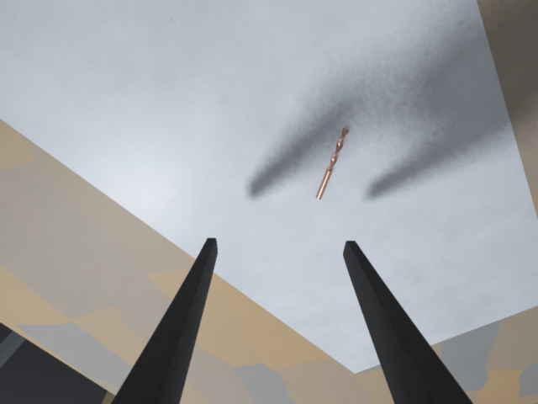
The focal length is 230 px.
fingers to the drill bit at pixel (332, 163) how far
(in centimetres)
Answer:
Approximately 6.7 cm.
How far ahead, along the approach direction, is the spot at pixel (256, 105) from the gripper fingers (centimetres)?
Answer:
Approximately 3.8 cm.
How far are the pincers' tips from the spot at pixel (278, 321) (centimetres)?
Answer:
Approximately 15.1 cm.
